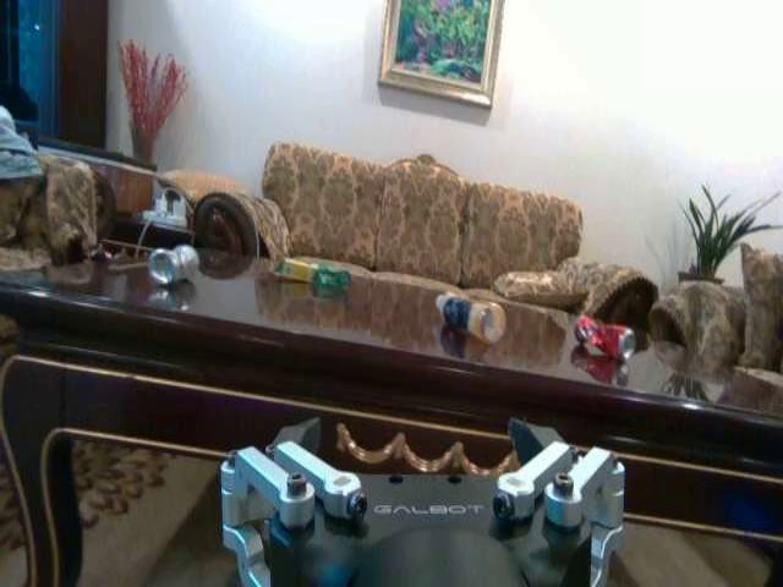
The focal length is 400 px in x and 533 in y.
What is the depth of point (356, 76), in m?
2.732
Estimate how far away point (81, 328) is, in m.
0.685
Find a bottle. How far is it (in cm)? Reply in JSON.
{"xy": [482, 318], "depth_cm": 83.9}
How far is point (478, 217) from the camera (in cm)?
252.2
